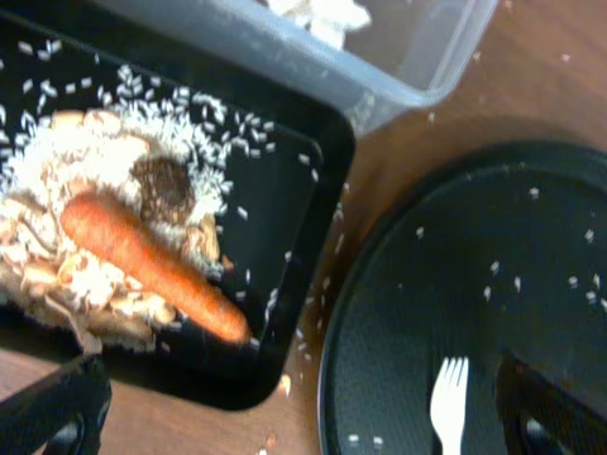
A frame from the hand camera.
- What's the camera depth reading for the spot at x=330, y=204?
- About 10.0 inches.
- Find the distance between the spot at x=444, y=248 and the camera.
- About 11.8 inches.
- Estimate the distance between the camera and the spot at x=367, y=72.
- About 7.7 inches.
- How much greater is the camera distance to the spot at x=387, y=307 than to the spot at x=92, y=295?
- About 1.7 inches.
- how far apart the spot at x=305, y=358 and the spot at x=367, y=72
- About 7.1 inches.
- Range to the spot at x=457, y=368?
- About 11.5 inches.
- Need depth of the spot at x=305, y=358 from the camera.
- About 10.7 inches.
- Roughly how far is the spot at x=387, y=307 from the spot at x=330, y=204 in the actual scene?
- About 3.4 inches.
